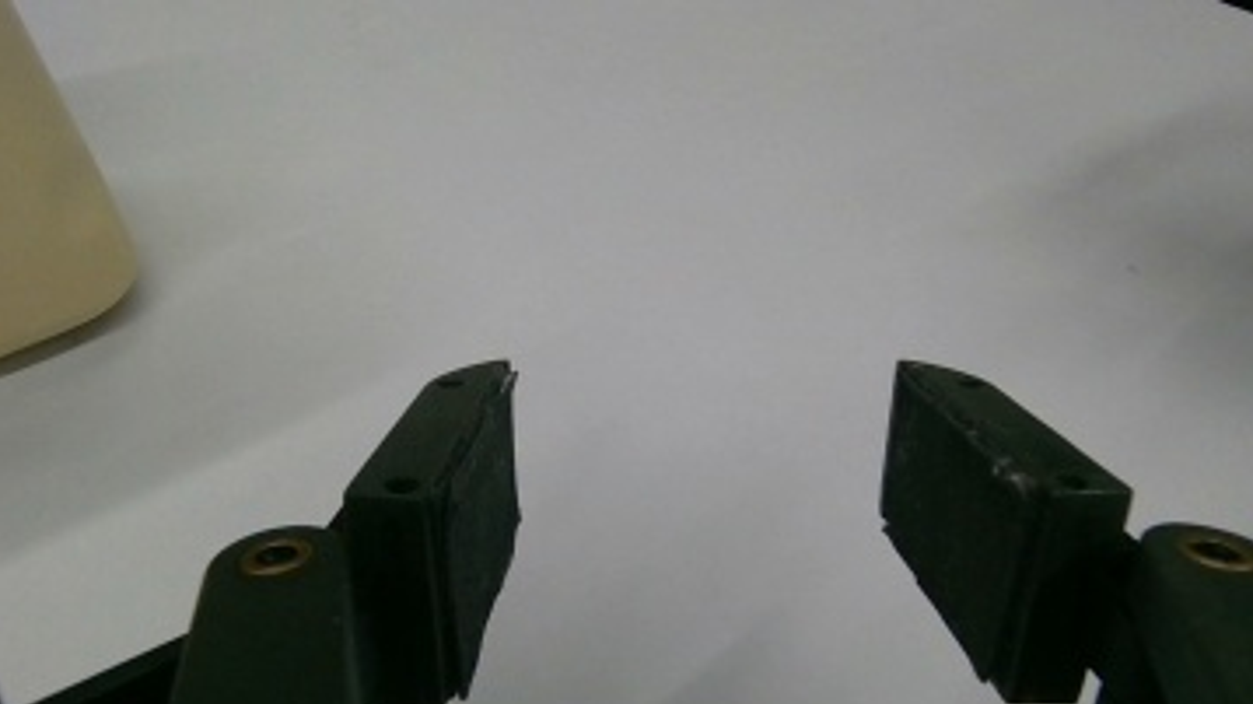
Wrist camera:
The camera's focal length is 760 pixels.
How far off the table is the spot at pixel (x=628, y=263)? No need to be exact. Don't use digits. zero centimetres
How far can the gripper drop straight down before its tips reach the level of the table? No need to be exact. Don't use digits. five centimetres
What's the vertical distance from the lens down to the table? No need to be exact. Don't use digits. fourteen centimetres
